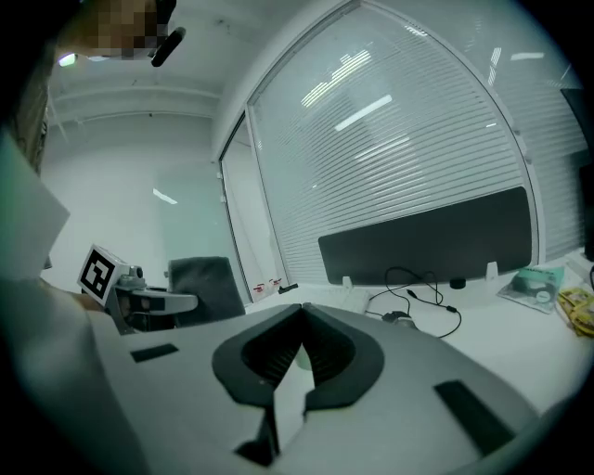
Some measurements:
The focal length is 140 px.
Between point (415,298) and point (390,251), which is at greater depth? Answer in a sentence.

Point (390,251) is further.

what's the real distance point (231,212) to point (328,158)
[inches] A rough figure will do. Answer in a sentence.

The distance is about 62 inches.

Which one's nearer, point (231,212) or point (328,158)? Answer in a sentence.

It looks like point (328,158) is nearer.

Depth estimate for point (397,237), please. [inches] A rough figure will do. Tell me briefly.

Estimated at 16 inches.

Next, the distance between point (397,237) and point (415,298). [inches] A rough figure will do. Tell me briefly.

Around 8 inches.

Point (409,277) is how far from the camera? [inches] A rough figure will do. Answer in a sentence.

It's about 16 inches away.

